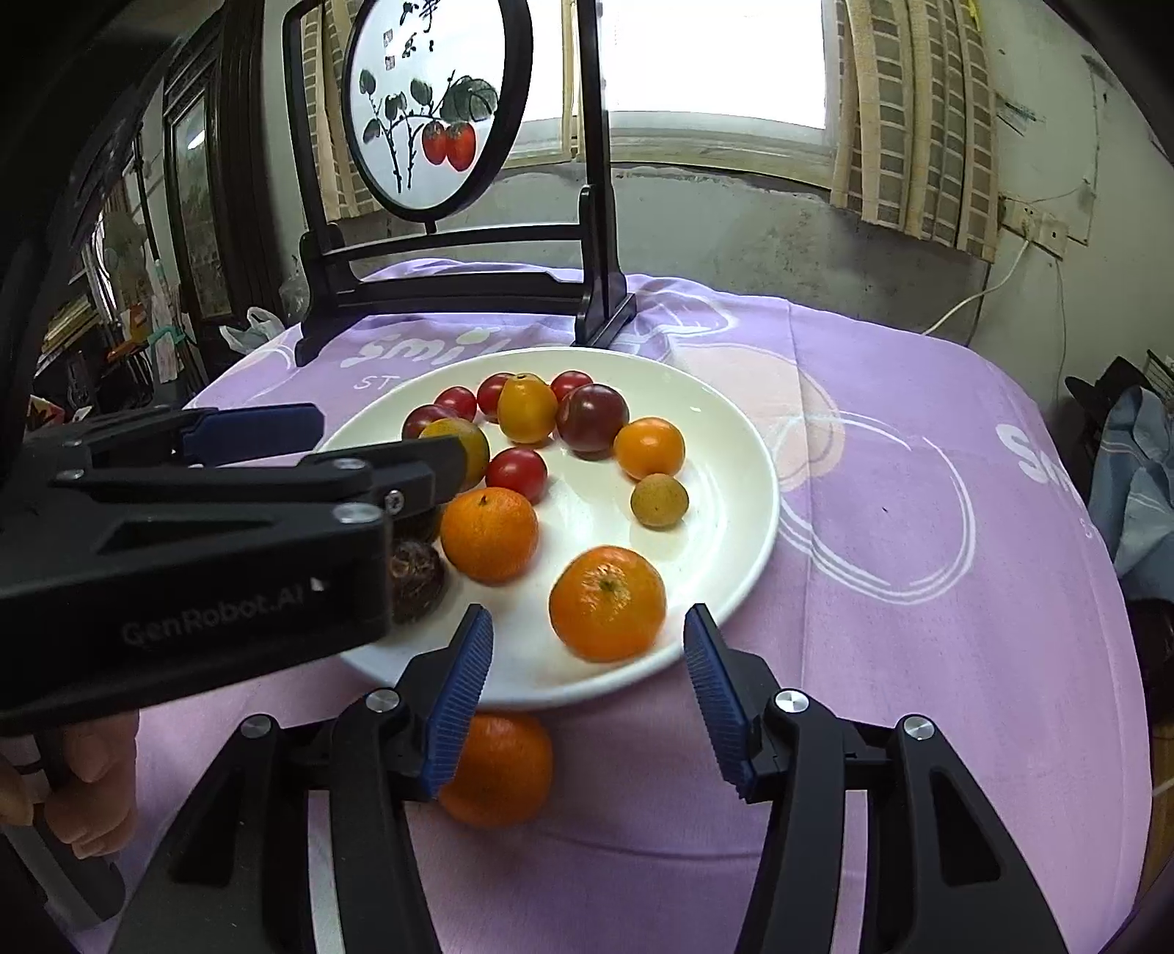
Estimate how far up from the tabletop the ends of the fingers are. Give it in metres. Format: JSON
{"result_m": 0.055}
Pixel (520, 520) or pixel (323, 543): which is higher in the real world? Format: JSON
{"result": "pixel (323, 543)"}
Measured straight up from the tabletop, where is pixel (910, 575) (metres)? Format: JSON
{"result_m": 0.000}
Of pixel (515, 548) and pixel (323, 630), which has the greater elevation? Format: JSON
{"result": "pixel (323, 630)"}
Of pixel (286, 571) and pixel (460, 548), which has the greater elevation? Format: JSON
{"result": "pixel (286, 571)"}
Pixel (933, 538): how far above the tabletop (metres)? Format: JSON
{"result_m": 0.000}
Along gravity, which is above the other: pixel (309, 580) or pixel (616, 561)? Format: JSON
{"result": "pixel (309, 580)"}
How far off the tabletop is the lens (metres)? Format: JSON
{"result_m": 0.174}
